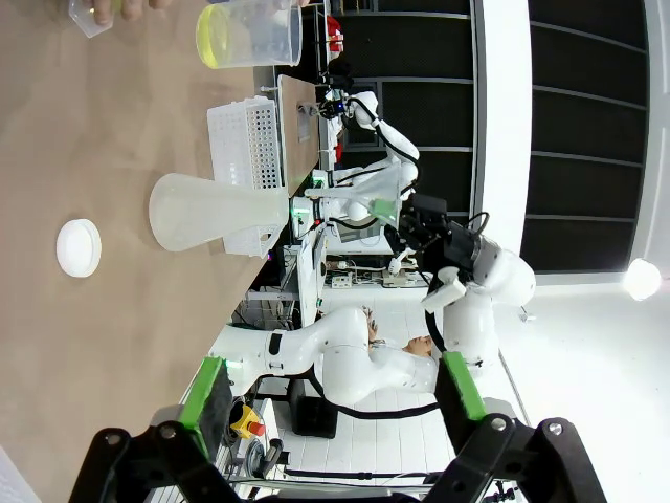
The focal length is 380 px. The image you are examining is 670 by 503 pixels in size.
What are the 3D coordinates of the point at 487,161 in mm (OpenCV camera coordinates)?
(1851, -1164, 4217)

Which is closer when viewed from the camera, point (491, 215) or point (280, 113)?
point (280, 113)

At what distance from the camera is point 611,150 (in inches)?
159.33

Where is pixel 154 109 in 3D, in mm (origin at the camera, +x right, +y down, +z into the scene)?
(-231, -191, 424)

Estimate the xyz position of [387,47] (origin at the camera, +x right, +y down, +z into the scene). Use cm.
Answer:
(62.9, -245.1, 391.5)

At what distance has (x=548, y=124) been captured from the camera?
4.00 meters

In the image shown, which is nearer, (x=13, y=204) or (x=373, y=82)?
(x=13, y=204)

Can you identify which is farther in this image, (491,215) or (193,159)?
(491,215)

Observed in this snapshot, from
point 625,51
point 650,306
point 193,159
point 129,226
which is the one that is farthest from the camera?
point 650,306

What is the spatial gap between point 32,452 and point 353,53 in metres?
4.58

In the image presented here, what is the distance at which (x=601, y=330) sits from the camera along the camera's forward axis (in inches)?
153.38

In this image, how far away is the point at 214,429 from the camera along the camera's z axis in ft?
0.38

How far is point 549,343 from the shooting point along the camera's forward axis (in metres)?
3.81

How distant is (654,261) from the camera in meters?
4.26

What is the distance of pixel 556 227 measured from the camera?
15.188ft

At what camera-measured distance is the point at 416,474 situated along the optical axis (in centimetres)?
135.8

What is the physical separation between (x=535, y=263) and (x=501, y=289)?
198.71 inches

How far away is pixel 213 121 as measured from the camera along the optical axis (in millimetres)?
592

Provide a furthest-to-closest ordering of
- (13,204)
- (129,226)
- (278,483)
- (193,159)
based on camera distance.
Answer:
(278,483), (193,159), (129,226), (13,204)

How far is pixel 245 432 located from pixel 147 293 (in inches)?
27.81

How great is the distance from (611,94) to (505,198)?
2197 millimetres

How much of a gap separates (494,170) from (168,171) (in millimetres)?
4466

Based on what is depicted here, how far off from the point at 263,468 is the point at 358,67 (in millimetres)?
4213
